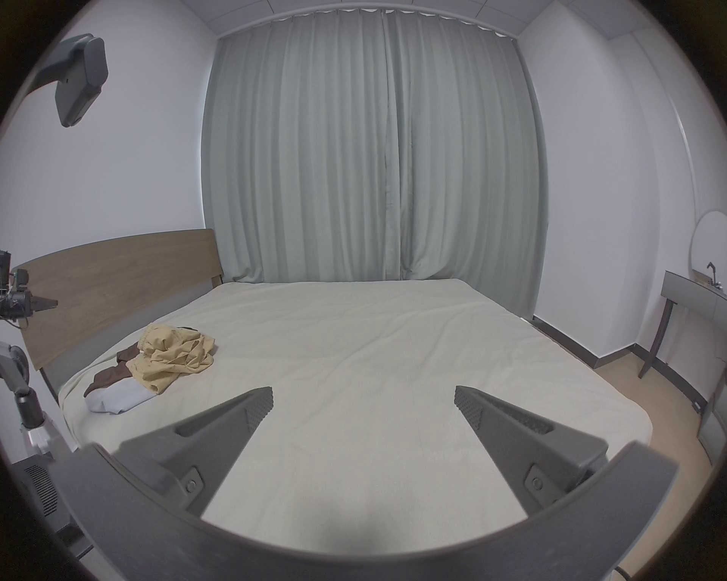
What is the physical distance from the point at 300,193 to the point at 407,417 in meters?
1.47

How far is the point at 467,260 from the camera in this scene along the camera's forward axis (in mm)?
1377

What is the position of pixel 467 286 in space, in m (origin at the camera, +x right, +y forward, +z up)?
(0.730, 1.261, 0.030)

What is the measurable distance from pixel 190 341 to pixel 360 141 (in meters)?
1.49

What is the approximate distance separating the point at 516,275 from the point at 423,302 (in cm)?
104.2

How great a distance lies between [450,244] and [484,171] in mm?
627

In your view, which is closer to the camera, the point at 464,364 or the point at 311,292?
the point at 464,364

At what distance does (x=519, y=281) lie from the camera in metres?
1.38

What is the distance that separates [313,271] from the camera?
1.49m

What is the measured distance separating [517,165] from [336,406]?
6.202 feet

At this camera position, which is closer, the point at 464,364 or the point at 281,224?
the point at 464,364

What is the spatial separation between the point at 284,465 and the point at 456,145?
178.5cm

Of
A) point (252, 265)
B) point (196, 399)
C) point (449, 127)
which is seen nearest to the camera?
point (196, 399)

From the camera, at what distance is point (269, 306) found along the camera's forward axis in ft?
3.26

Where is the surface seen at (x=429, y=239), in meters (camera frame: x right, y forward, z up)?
(0.482, 1.354, 0.376)

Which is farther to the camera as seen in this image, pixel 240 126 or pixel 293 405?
pixel 240 126

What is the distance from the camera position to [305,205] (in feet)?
4.38

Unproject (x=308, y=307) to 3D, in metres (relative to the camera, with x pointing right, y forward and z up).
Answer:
(-0.277, 0.973, -0.084)

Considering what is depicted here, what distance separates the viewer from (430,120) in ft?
3.50

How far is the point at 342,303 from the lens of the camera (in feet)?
3.34

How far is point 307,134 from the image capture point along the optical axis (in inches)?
44.87

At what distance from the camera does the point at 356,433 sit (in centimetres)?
33.4

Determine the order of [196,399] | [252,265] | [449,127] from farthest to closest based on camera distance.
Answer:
[252,265] > [449,127] > [196,399]
